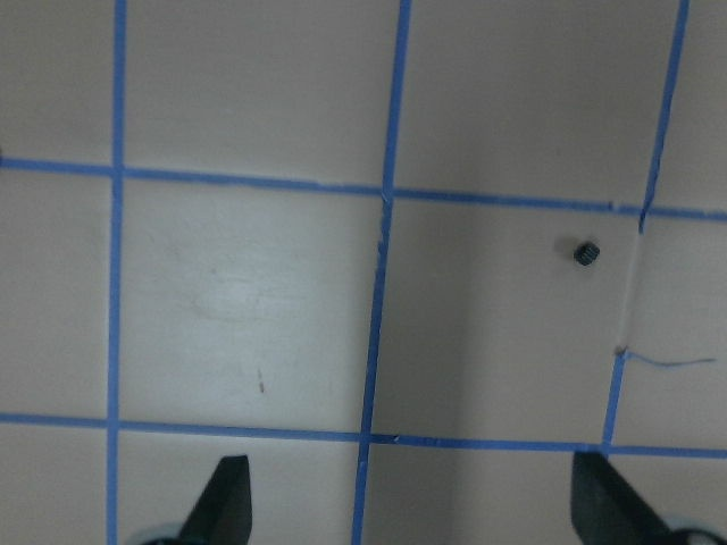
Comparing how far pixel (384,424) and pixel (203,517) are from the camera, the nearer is pixel (203,517).
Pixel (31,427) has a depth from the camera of 418 mm.
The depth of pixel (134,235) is 396 mm.
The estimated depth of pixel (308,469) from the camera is 433 mm.
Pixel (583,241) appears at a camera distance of 408 mm.
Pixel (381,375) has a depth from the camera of 421 mm.
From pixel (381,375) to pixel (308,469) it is 100 mm.
